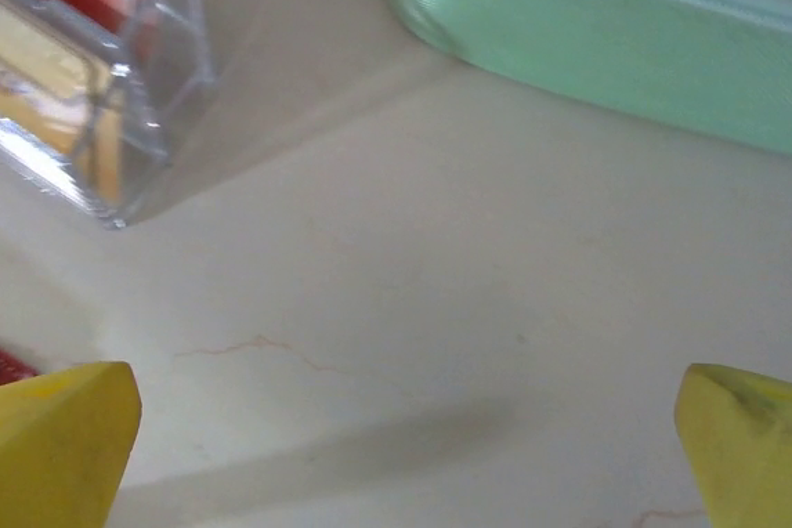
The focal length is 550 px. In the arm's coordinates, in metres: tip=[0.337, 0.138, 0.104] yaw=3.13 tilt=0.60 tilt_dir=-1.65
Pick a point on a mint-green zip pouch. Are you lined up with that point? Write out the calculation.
Mint-green zip pouch: at (625, 20)
Going straight down, the gripper lands at: (395, 334)
Offset right in the picture ≈ 0.054 m
Offset up in the picture ≈ 0.082 m
Picture right, in the arm's axes = (cos(yaw), sin(yaw)) = (cos(3.13), sin(3.13)) = (-1.000, 0.012)
Picture up, in the arm's axes = (-sin(yaw), cos(yaw)) = (-0.012, -1.000)
Move = offset right × picture right + offset up × picture up = 0.054 × (-1.000, 0.012) + 0.082 × (-0.012, -1.000) = (-0.055, -0.081) m
New position = tip + move = (0.337, 0.138) + (-0.055, -0.081) = (0.282, 0.057) m
Length of the move = √((-0.055)² + (-0.081)²) = 0.098 m
Lined up (within 0.02 m)? 0.098 ≥ 0.02, so no
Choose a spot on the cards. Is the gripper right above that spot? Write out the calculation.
Cards: at (44, 73)
Going straight down, the gripper lands at: (395, 334)
Offset right in the picture ≈ -0.097 m
Offset up in the picture ≈ 0.073 m
Picture right, in the arm's axes = (cos(yaw), sin(yaw)) = (cos(3.13), sin(3.13)) = (-1.000, 0.012)
Picture up, in the arm's axes = (-sin(yaw), cos(yaw)) = (-0.012, -1.000)
Move = offset right × picture right + offset up × picture up = -0.097 × (-1.000, 0.012) + 0.073 × (-0.012, -1.000) = (0.096, -0.074) m
New position = tip + move = (0.337, 0.138) + (0.096, -0.074) = (0.433, 0.064) m
Length of the move = √(0.096² + (-0.074)²) = 0.121 m
Lined up (within 0.02 m)? 0.121 ≥ 0.02, so no
